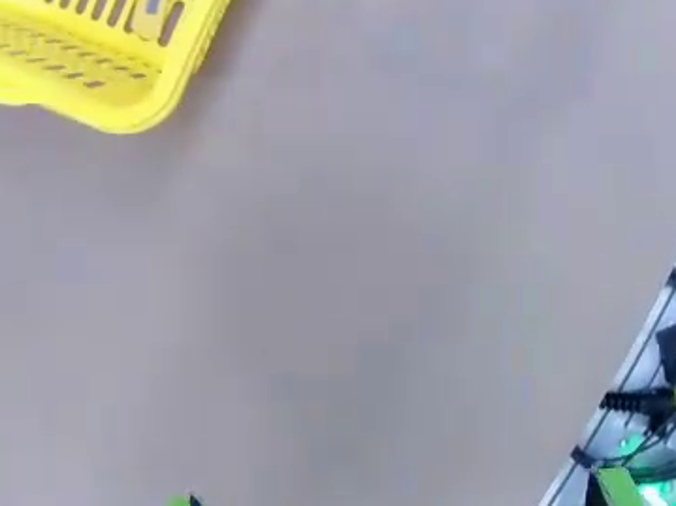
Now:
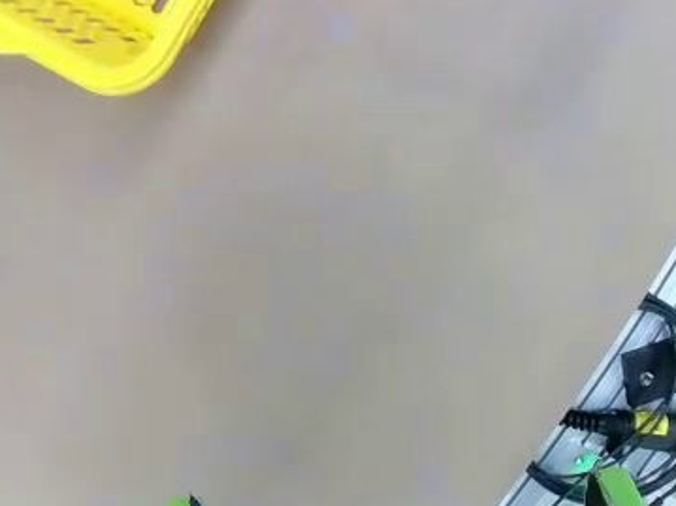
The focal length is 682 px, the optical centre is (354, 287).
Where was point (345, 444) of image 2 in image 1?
[389, 447]
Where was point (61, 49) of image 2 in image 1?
[72, 95]
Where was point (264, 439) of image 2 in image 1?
[309, 449]
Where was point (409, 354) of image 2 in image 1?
[443, 353]
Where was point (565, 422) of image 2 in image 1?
[607, 405]
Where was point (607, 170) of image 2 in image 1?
[619, 152]
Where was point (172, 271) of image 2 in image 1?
[203, 295]
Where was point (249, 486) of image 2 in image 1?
[299, 496]
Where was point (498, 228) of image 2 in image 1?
[517, 221]
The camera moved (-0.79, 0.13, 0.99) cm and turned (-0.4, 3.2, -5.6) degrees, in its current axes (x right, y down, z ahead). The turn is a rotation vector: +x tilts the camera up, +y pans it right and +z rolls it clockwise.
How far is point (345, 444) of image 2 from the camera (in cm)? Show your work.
In image 1: (389, 447)
Lens distortion: small
Without the rotation = (389, 447) rotated by (0.4, -3.2, 5.6) degrees = (335, 443)
Parallax in x = 335 - 345 = -10 px
Pixels from centre = 335 - 354 = -19 px
Depth = (focal length · move right - pixels from centre · move ahead) / parallax = (682 · (-0.79) - (-19) · 0.99) / (-10) = (-538.78 - (-18.81)) / (-10) = -519.97 / (-10) = 52.0 cm
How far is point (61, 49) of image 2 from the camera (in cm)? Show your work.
In image 1: (72, 95)
Lens distortion: too large to triangulate
Depth by eye ≈ 25.9 cm
